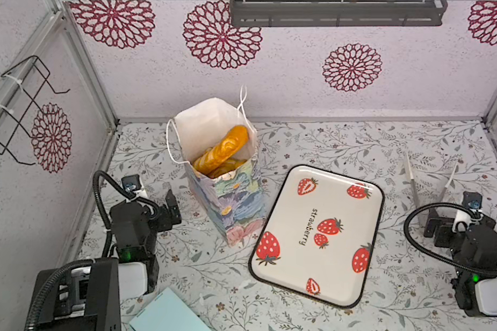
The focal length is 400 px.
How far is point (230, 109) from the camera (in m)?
0.91
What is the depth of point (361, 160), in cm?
114.4
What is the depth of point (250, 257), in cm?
93.9
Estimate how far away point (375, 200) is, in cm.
105.2
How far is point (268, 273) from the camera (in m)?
0.93
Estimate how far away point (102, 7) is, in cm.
99.5
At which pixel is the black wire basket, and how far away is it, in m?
(11, 135), 0.761 m
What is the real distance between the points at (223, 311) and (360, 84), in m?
0.74
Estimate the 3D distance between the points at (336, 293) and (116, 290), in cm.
52.5
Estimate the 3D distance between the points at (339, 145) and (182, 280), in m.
0.57
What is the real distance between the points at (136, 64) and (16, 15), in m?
0.32
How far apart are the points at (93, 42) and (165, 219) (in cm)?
54.8
